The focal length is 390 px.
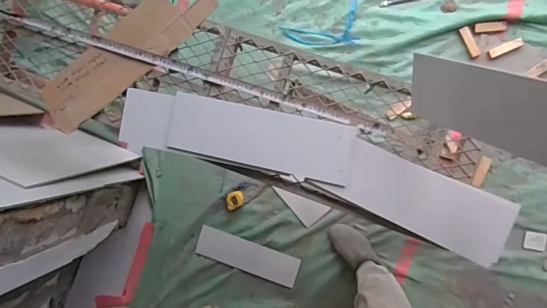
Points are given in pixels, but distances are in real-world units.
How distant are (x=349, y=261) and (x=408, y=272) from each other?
22.7cm

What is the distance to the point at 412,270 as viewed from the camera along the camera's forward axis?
143.9 centimetres

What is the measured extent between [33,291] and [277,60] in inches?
46.92

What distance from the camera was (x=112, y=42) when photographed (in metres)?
0.909

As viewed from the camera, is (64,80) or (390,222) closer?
(390,222)

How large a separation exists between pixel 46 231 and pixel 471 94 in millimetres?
1145

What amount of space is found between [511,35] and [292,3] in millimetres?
773

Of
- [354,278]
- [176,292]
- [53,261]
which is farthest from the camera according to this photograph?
[176,292]

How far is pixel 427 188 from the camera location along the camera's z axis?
0.840m

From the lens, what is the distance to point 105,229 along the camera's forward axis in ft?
4.452

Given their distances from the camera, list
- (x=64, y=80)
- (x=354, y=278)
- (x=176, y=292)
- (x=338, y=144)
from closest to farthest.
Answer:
(x=338, y=144) < (x=64, y=80) < (x=354, y=278) < (x=176, y=292)

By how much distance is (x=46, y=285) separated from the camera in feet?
4.637

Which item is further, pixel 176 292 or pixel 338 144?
pixel 176 292

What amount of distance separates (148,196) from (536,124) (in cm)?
130.5

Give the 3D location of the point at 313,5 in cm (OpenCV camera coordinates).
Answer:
(14.8, -55.6, 145.0)

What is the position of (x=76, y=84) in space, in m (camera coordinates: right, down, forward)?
(-0.474, -0.168, 0.922)

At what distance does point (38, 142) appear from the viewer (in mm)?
1445

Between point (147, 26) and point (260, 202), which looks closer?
point (147, 26)

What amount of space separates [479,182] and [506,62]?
0.420m

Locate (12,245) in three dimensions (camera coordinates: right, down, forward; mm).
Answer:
(-641, 223, 953)

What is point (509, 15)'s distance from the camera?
1.340m

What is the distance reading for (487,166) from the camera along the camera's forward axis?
1372mm

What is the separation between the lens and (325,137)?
0.829 m
